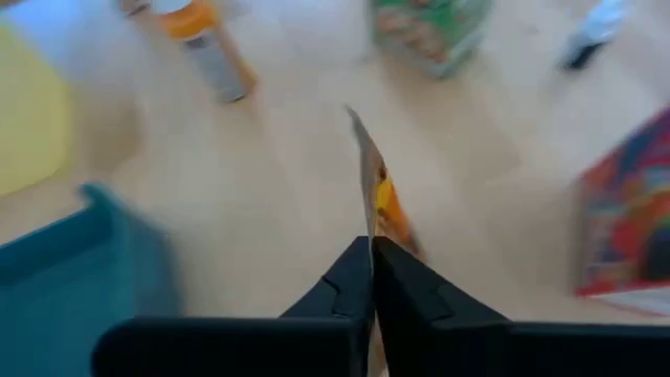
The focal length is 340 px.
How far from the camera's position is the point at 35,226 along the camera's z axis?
25.2 centimetres

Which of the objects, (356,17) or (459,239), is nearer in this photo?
(459,239)

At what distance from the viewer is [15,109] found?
0.806 ft

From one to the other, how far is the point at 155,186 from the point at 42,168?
100 millimetres

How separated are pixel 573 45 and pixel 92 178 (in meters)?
0.357

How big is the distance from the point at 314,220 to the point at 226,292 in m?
0.071

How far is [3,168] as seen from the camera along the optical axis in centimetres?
24.9

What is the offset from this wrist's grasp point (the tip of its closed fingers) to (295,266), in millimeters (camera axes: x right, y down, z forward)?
(-37, 27, 102)

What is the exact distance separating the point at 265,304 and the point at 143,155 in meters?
0.153

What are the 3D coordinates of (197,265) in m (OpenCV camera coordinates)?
(-0.092, 0.048, 0.221)

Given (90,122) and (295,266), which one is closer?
(295,266)

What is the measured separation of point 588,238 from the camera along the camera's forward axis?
174mm

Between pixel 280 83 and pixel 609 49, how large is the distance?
0.237m

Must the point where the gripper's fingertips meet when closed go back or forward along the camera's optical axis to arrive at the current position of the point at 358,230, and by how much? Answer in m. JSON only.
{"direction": "forward", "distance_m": 0.104}

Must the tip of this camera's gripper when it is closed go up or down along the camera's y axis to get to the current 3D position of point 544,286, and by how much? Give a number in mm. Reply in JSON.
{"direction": "down", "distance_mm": 33}

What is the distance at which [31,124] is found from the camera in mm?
255

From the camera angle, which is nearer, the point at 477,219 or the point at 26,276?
the point at 477,219

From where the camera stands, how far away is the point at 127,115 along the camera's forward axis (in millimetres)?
278

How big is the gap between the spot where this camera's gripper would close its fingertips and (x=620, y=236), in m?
0.120

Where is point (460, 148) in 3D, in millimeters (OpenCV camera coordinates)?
(80, -29, 223)

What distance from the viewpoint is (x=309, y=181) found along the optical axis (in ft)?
0.757

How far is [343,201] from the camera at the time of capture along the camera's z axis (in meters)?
0.222

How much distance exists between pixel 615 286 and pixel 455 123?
12.8cm

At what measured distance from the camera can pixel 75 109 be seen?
289 millimetres

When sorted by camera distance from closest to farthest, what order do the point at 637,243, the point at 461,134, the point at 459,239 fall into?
the point at 637,243, the point at 459,239, the point at 461,134

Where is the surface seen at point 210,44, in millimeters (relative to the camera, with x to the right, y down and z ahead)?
(-81, -94, 216)

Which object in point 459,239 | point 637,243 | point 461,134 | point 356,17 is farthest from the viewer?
point 356,17
